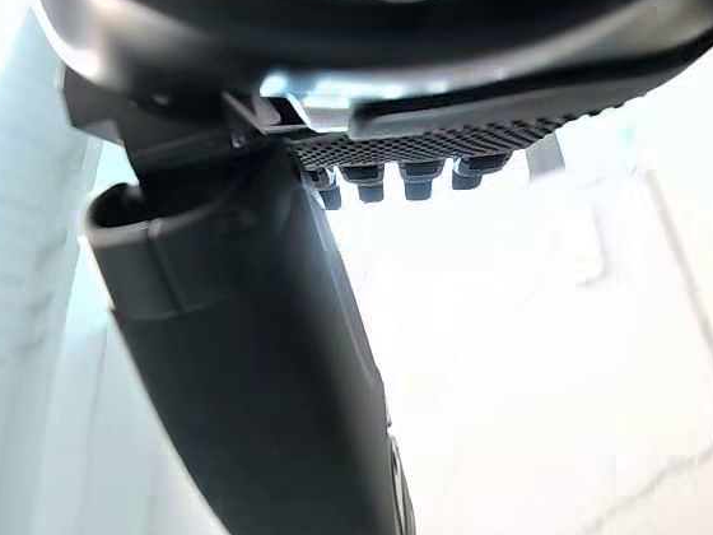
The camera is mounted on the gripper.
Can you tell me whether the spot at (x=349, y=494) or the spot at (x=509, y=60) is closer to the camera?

The spot at (x=509, y=60)

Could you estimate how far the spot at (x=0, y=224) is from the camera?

2163 mm

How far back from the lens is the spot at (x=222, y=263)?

53 mm

